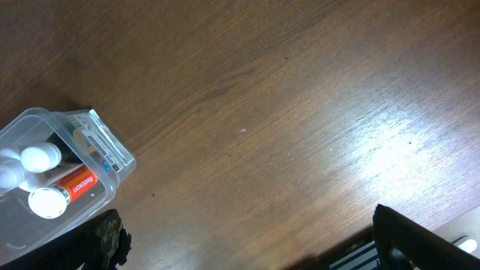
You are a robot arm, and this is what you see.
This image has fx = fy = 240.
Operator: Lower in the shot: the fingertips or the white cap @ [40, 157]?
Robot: The fingertips.
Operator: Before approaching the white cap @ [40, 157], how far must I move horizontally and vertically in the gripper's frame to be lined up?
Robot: Left: 20.8 centimeters / down: 5.6 centimeters.
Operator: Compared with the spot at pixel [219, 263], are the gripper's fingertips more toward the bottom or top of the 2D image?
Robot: Top.
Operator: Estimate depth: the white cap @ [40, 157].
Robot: 25.3 centimeters.
